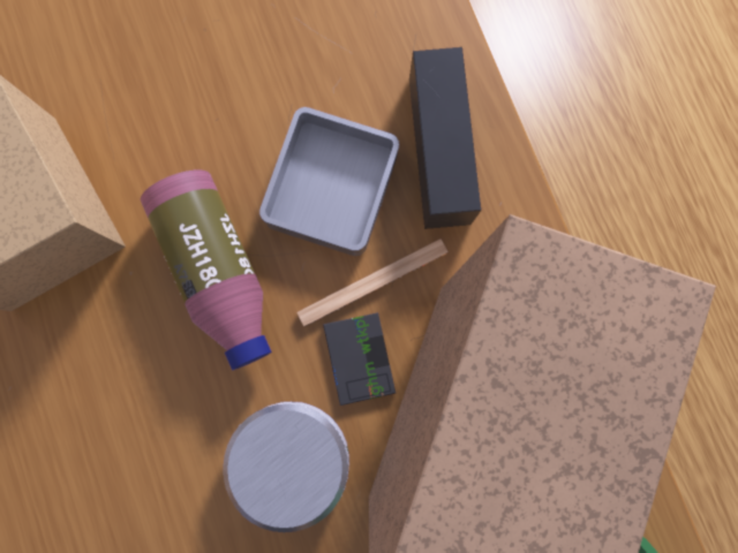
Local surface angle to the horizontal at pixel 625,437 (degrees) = 0
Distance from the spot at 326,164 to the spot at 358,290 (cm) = 10.1
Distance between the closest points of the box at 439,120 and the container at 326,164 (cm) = 1.5
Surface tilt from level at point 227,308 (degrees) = 27
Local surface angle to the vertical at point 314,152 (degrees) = 90
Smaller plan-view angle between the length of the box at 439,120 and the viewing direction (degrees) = 6
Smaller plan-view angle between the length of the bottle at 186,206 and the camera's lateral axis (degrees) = 65
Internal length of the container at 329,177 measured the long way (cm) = 8.3
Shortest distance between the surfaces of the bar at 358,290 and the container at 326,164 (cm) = 1.8
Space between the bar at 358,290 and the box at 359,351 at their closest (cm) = 0.5
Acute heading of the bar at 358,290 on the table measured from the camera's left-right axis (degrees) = 27
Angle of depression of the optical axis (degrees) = 82
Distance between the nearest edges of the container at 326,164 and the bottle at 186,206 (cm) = 2.1
